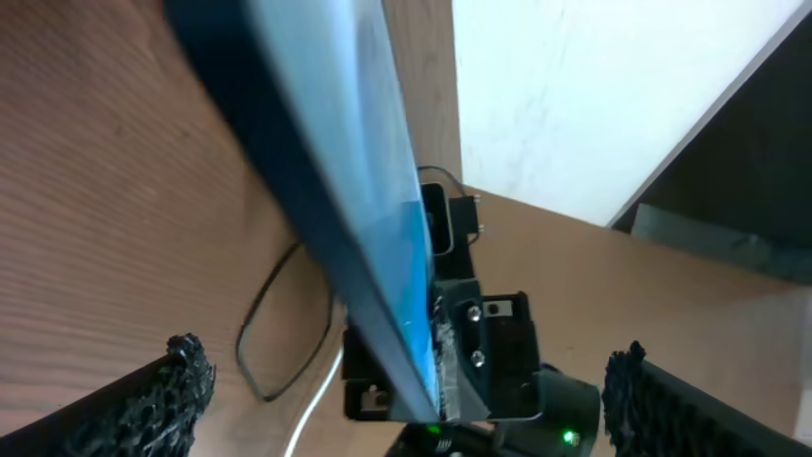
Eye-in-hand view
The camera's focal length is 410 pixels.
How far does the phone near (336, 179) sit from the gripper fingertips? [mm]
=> 56
